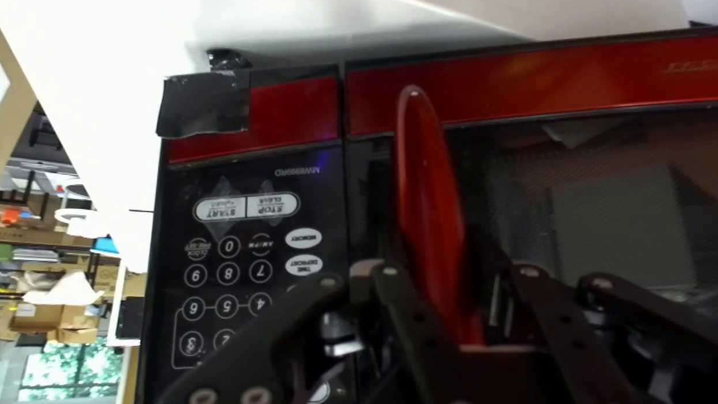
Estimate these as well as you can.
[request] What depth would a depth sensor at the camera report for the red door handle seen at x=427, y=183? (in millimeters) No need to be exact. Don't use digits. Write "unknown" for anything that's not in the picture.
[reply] One hundred sixty-nine millimetres.
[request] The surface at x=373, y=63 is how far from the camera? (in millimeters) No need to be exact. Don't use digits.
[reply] Two hundred thirty-eight millimetres.
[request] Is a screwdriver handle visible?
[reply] No.
